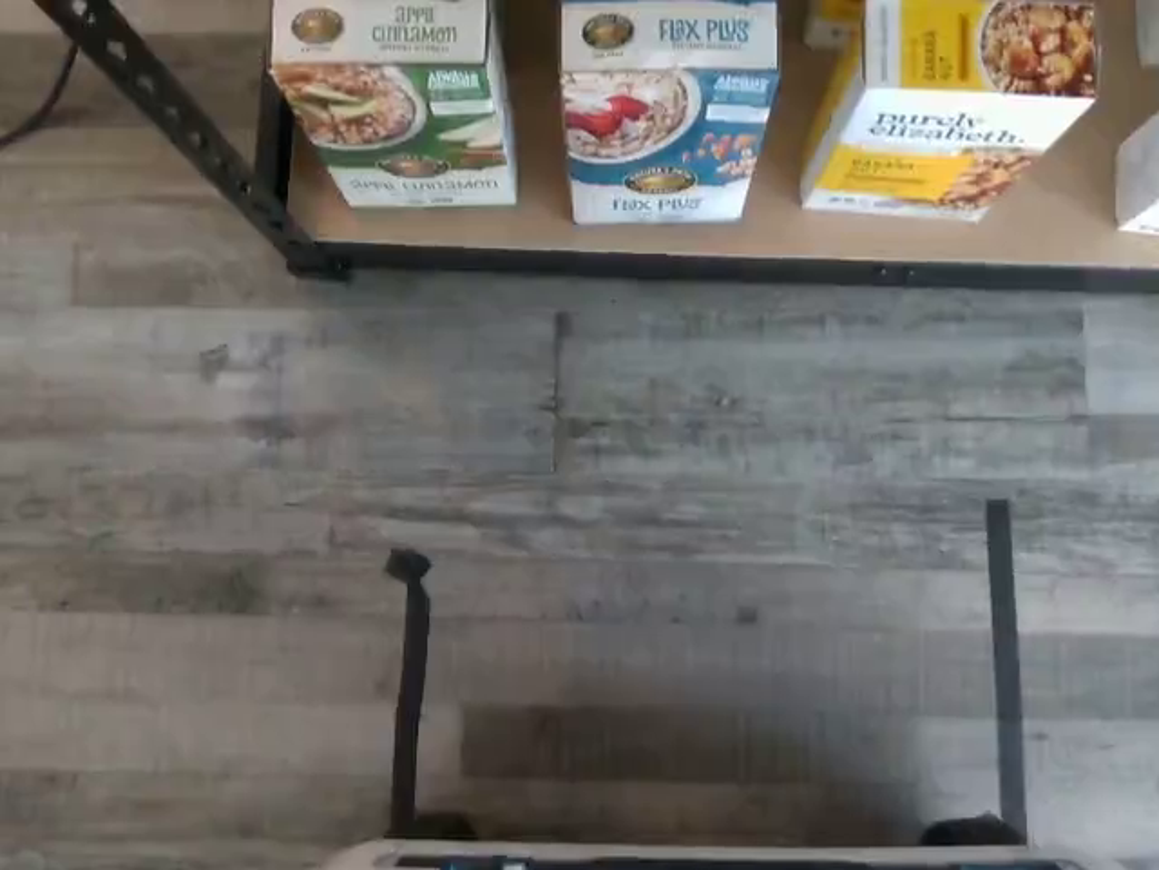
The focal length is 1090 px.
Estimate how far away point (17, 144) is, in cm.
91.8
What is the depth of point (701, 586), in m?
0.855
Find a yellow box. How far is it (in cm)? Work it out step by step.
Location: (951, 95)
Opposite edges: (821, 110), (1087, 110)
Span in pixels = 1087 - 821 = 266 px
Physical span ≈ 16.2 cm
Distance = focal length × physical span / span in pixels = 1090 × 16.2 / 266 = 66.4 cm
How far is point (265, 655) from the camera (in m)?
0.861
